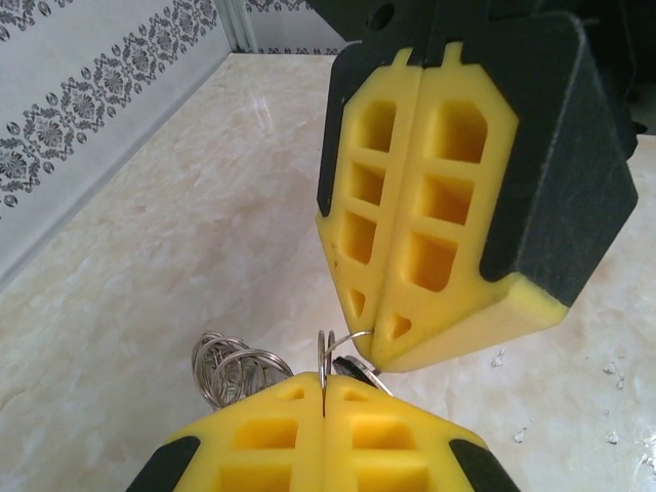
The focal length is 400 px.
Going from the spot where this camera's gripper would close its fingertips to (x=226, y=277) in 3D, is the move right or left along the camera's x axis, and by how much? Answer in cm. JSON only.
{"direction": "left", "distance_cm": 9.2}

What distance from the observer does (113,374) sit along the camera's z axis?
0.341m

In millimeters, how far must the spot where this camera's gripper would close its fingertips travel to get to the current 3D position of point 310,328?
245

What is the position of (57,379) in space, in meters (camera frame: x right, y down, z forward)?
(-0.229, 0.113, 0.347)

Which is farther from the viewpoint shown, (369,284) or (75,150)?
(75,150)

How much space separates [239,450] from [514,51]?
0.073 m

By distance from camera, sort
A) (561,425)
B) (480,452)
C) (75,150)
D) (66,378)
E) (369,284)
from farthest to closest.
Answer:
(75,150) > (66,378) > (561,425) > (369,284) > (480,452)

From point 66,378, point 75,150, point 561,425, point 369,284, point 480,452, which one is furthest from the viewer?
point 75,150

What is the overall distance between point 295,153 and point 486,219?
0.444 metres

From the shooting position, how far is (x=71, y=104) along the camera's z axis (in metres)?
0.503

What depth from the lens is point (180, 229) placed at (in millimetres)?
440

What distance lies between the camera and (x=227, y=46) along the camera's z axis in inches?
29.23

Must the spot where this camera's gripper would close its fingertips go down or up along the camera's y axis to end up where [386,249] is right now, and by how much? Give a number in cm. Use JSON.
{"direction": "up", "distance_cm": 3.4}

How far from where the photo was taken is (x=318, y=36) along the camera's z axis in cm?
70.2

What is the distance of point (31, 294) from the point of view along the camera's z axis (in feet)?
1.371

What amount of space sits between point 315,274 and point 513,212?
313mm

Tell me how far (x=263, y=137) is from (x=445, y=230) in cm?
48.3

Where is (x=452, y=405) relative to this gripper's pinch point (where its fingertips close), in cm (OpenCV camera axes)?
(9.0, 7.4, 18.5)

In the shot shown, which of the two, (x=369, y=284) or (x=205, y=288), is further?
(x=205, y=288)

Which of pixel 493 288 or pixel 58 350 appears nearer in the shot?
pixel 493 288

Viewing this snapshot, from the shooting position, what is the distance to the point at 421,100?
0.241 ft

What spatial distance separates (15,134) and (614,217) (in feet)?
1.852

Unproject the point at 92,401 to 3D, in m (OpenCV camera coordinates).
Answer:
(-0.188, 0.125, 0.328)

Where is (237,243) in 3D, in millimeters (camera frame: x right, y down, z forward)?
(-86, -6, 412)

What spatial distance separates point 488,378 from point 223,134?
0.437 m

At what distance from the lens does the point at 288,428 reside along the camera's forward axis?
0.073 m

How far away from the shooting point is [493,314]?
0.069m
